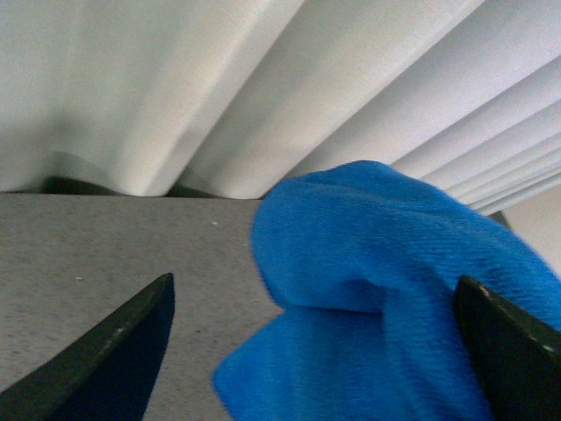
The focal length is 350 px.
(1) Need the camera-distance difference: the pale pleated backdrop at 219,88 minus the point at 468,334. (in inches) Reply in plain English.
Solution: Around 7.6 inches, I think.
(2) Need the camera-distance difference: the point at 379,62 minus the point at 427,279. (in inches) Reply in plain English.
Solution: Around 7.8 inches, I think.
(3) Need the camera-distance difference: the point at 249,145 minus the point at 538,293. (in inches) Reply in plain English.
Solution: Around 12.7 inches, I think.
(4) Need the camera-distance difference: the point at 505,132 minus the point at 105,280. (in inches) Reply in plain English.
Solution: Around 8.1 inches, I think.
